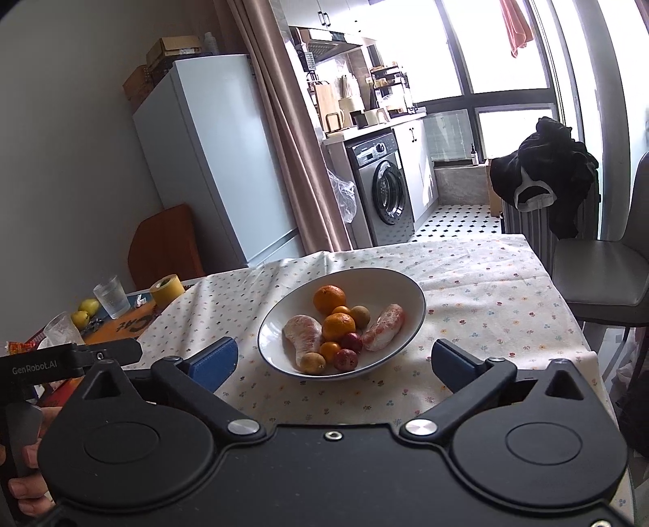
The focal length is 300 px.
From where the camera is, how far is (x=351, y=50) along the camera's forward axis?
80.68 inches

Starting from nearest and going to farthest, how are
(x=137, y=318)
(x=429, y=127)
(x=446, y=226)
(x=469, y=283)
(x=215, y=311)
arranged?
(x=469, y=283)
(x=215, y=311)
(x=137, y=318)
(x=446, y=226)
(x=429, y=127)

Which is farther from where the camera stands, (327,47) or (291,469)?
(327,47)

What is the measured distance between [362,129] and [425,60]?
1349 mm

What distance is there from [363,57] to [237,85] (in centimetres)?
193.3

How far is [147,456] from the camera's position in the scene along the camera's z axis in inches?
1.61

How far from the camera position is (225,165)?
3.443 ft

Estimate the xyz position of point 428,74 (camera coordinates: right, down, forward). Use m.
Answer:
(0.864, -1.762, 2.256)

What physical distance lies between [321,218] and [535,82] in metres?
2.184

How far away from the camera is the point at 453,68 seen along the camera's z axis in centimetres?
207.3

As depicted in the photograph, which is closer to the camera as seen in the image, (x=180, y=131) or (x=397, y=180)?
(x=180, y=131)

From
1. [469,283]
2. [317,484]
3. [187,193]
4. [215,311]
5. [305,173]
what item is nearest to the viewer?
[317,484]

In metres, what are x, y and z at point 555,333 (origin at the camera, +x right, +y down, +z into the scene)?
(0.241, 0.072, 0.259)

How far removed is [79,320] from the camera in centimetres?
65.5

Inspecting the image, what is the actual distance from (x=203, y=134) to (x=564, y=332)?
1154 mm

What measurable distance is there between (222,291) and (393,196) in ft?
5.362

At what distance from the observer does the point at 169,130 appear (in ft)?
3.312

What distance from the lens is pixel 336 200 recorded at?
1.428m

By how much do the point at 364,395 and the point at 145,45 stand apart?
1.865 metres

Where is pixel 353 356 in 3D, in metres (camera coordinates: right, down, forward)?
(0.021, 0.092, 0.307)

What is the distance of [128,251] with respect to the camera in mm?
1220

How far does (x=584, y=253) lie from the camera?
81.3 cm

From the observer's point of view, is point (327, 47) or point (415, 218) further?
point (415, 218)
